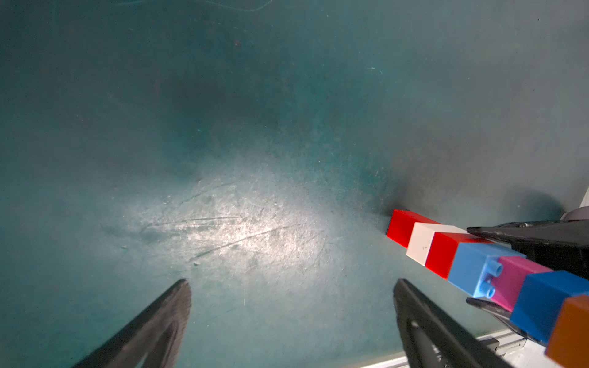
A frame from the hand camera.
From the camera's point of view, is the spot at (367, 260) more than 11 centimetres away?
yes
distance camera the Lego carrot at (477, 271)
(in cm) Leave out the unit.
15.2
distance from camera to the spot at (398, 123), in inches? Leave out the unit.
8.1
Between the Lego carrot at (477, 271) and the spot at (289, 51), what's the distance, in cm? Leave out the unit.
20.5
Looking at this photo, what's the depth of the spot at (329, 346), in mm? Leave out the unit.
243
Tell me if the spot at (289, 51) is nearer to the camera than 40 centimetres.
yes
